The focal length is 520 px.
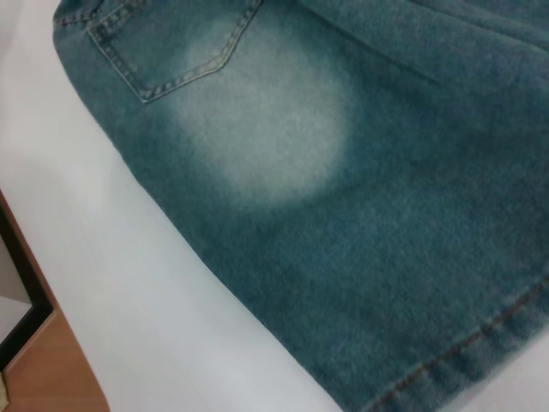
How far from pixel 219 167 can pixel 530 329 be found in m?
0.177

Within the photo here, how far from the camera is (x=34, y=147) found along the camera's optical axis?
40.2 cm

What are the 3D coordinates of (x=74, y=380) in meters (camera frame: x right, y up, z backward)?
(-0.481, -0.404, -1.227)

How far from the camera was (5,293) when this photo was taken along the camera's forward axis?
50.84 inches

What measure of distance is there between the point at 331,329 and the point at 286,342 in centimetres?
2.3

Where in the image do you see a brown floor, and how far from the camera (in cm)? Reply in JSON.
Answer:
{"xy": [51, 369], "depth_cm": 127.8}

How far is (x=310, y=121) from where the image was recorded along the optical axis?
0.280 meters

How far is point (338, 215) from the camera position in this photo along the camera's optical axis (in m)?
0.246

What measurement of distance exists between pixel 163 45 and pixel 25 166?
14.2 centimetres

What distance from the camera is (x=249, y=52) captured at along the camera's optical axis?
32.5cm

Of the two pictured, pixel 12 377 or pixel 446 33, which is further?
pixel 12 377

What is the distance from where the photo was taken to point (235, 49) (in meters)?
0.331

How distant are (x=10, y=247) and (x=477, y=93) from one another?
152.1cm

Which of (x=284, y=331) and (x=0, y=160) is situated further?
(x=0, y=160)

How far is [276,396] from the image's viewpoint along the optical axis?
229 millimetres

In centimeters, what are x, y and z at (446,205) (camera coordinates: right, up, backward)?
(7.1, 0.1, -22.3)

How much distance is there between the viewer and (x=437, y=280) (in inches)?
8.40

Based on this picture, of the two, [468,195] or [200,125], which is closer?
[468,195]
